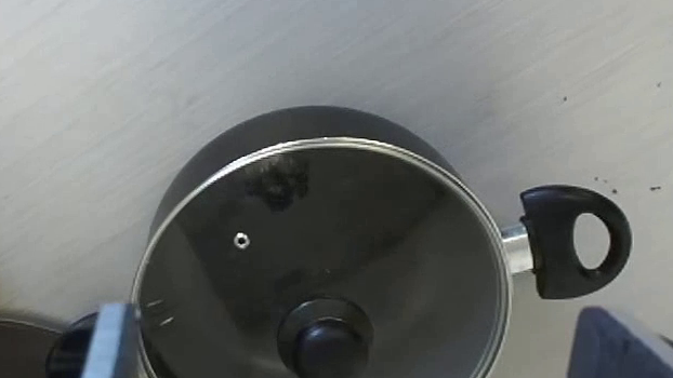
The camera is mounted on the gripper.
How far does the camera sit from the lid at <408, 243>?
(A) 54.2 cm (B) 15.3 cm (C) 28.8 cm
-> (A)
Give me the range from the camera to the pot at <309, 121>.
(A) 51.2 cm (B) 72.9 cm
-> (A)
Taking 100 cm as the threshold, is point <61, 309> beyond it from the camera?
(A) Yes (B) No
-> (B)
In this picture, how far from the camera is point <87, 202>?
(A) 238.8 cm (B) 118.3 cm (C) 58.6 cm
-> (C)
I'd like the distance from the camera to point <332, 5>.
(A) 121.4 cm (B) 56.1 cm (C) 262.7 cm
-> (B)
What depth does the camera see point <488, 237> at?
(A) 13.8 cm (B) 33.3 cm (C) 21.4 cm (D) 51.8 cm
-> (D)
